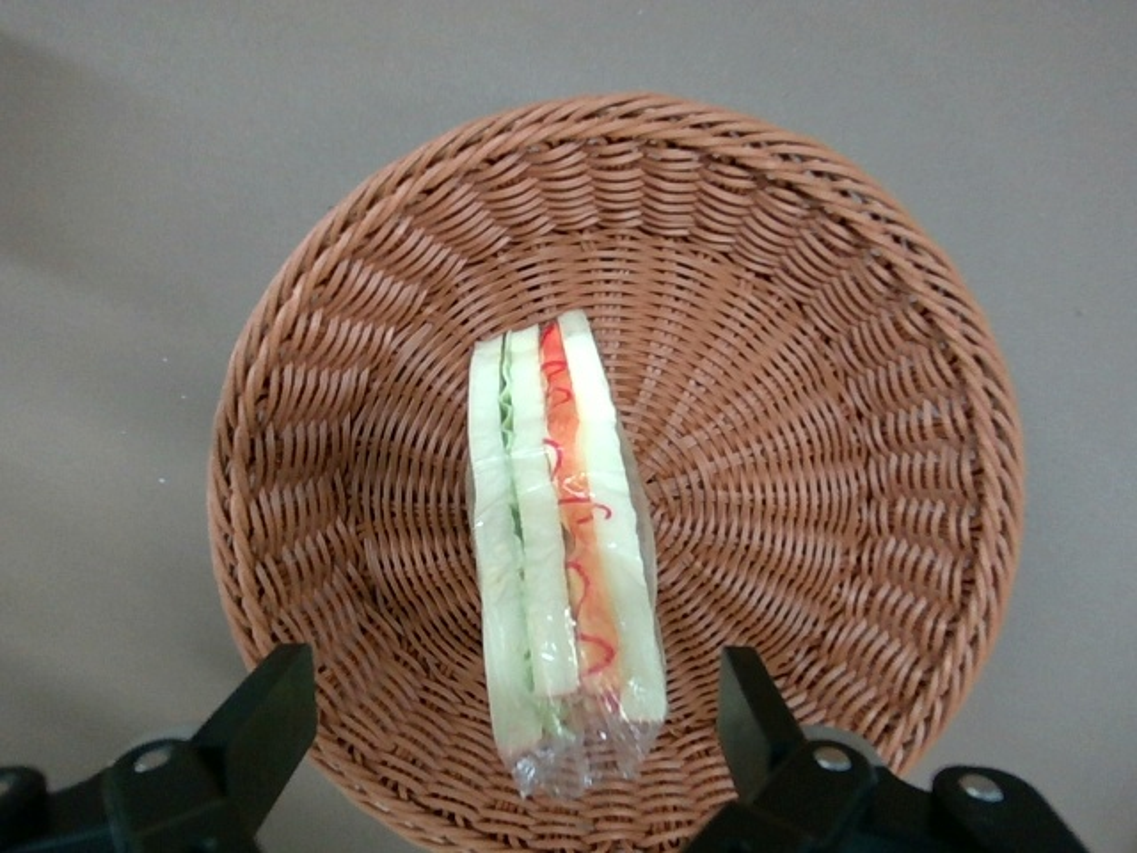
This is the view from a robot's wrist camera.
Based on the photo, the length of the wrapped triangular sandwich at 560,553 is estimated at 15 cm.
From the viewpoint of this photo, the wrapped triangular sandwich at 560,553 is 20 cm away.
The wrapped triangular sandwich at 560,553 is approximately 5 cm in width.
